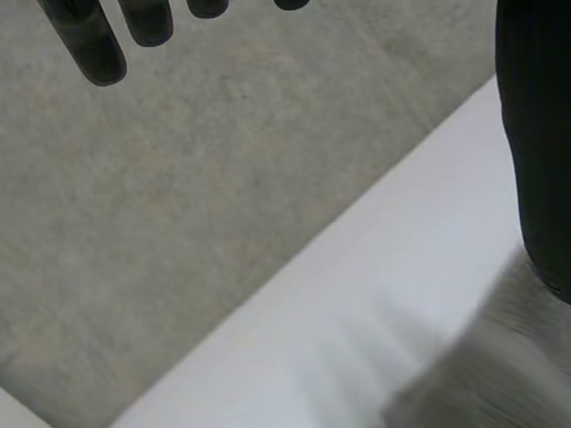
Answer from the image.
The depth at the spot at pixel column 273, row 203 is 607mm.
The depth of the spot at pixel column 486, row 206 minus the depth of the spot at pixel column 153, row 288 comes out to -200mm.
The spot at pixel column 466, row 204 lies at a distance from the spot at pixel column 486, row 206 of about 25mm.
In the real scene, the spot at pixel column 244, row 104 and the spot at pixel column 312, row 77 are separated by 85mm, point to point.
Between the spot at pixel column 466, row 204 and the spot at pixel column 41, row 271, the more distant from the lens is the spot at pixel column 41, row 271.
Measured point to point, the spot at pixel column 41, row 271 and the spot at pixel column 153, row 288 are 120mm apart.
